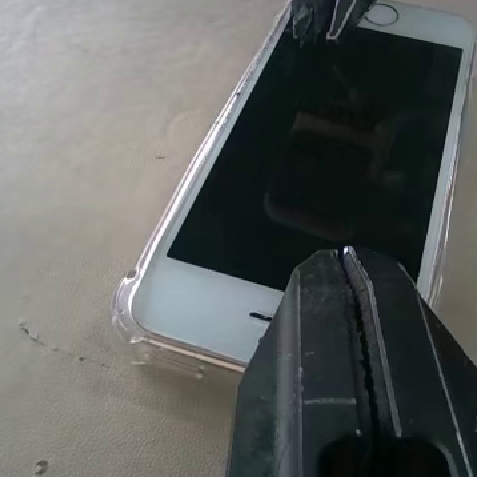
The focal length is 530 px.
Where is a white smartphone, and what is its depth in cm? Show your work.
Pixel: (329, 151)
Opposite edges: (188, 169), (448, 208)
Size in the image = sqrt((448 - 188)^2 + (208 - 169)^2) = 263 px
Actual size: about 6.3 cm
Distance from the camera = focal length * actual size / size in the image = 530 * 6.3 / 263 = 12.7 cm
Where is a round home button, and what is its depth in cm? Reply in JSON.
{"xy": [387, 13], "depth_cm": 16.5}
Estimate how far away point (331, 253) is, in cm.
9.5
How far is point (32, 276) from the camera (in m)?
0.112
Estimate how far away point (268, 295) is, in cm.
11.0
